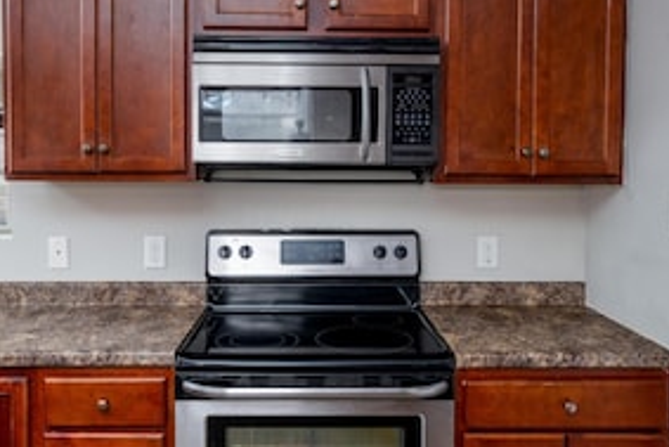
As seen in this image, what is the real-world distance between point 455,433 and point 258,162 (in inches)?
38.3

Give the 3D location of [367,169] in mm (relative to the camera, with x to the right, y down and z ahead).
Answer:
(106, -188, 2170)

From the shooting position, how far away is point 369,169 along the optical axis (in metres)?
2.18

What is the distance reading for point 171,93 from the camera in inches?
80.9

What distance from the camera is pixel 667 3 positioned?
1874 mm

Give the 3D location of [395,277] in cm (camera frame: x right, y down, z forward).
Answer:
(22, 19, 242)

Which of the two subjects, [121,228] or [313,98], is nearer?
[313,98]

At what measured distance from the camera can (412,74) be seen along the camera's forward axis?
6.65ft

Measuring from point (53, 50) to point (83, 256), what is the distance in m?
0.78

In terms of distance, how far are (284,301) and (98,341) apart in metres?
0.69

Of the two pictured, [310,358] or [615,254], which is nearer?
[310,358]

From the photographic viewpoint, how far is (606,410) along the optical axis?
191cm

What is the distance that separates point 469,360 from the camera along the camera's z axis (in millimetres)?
1864

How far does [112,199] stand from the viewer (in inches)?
94.4

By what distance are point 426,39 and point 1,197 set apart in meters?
4.92

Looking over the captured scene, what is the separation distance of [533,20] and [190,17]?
43.1 inches

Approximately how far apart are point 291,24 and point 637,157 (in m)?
1.17

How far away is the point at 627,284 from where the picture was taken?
2184 mm

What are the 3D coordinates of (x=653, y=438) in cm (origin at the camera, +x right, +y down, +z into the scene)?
(90, 60, 193)

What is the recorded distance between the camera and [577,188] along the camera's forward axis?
249 cm

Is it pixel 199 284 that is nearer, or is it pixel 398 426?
pixel 398 426
